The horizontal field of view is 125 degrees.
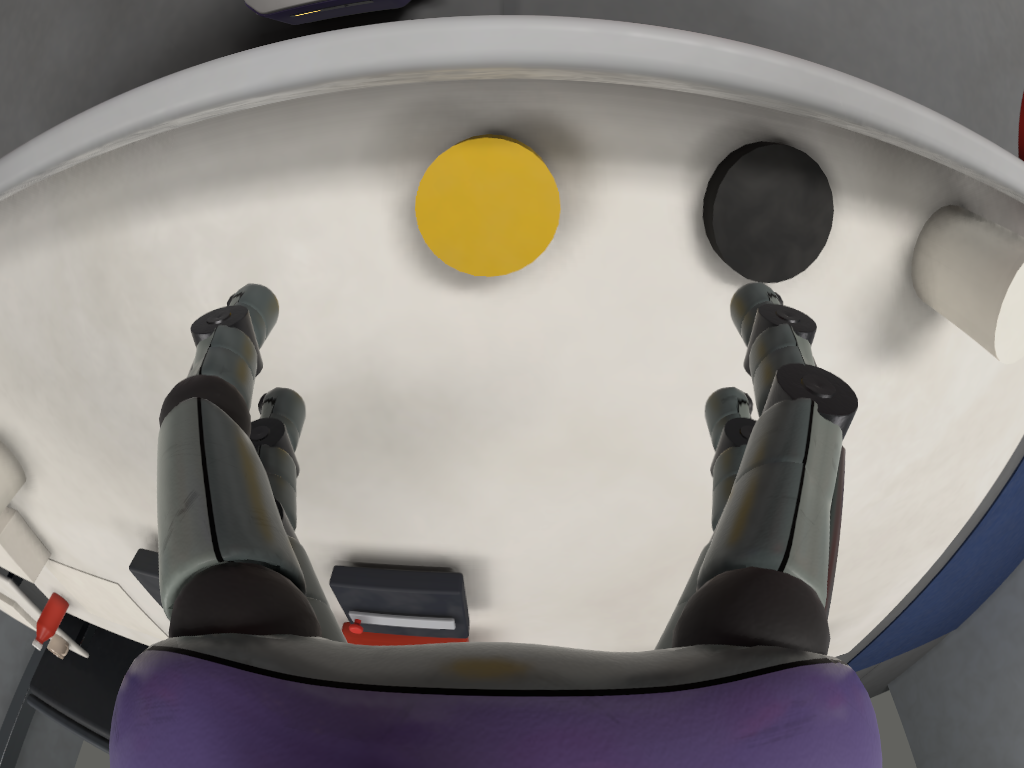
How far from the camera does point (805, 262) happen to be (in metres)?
0.341

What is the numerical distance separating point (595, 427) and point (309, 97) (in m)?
0.398

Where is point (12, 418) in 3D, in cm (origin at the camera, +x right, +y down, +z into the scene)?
(-85.3, 5.9, 47.2)

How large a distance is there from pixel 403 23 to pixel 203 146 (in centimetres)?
24.3

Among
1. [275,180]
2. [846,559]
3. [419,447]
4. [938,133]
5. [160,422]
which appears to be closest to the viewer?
[160,422]

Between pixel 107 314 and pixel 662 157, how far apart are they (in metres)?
0.580

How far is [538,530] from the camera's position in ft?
1.826

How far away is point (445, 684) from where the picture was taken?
31 millimetres

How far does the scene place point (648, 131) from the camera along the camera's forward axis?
1.020ft

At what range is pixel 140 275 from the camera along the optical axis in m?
0.363

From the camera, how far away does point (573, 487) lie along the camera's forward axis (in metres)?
0.515

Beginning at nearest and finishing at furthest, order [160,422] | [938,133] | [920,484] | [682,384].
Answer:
[160,422]
[938,133]
[682,384]
[920,484]

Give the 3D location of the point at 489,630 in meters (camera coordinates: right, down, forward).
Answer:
(-0.038, 0.411, 0.710)

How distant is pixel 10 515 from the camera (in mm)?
608

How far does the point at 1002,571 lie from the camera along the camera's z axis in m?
2.672

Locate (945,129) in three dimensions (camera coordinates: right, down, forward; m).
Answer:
(0.289, -0.169, 0.183)

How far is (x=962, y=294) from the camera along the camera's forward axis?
0.288 m

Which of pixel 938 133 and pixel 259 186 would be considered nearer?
pixel 938 133

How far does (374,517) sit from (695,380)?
1.320ft

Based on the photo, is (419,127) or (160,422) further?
(419,127)

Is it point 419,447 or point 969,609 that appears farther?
point 969,609

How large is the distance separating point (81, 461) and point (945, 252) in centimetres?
114.9

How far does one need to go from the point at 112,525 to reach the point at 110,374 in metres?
0.392
